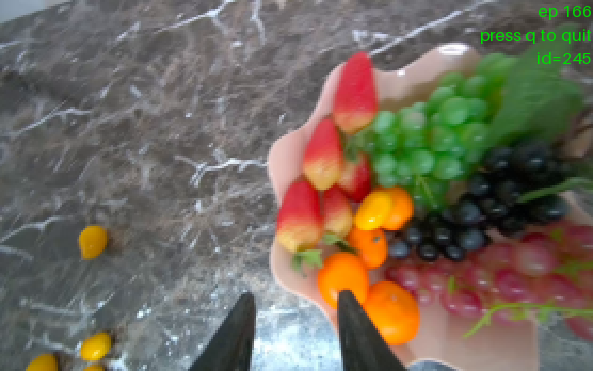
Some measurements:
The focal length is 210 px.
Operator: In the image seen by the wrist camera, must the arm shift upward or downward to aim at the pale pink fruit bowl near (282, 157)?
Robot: Nudge it up.
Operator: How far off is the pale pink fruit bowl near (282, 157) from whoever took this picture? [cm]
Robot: The pale pink fruit bowl near (282, 157) sits about 19.4 centimetres away.
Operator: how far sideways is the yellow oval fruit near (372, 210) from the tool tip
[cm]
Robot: Approximately 6.9 centimetres to the right.
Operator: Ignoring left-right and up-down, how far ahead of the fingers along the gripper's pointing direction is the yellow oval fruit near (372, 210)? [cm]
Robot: Approx. 9.1 centimetres.
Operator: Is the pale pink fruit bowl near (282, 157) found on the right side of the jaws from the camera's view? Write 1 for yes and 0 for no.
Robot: 0
